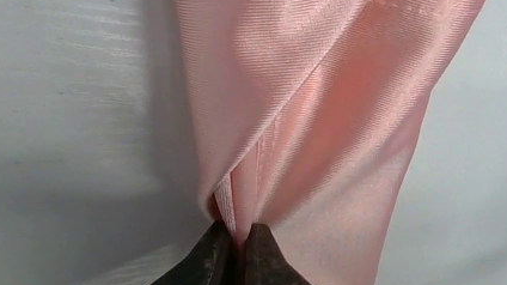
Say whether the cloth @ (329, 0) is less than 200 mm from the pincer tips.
yes
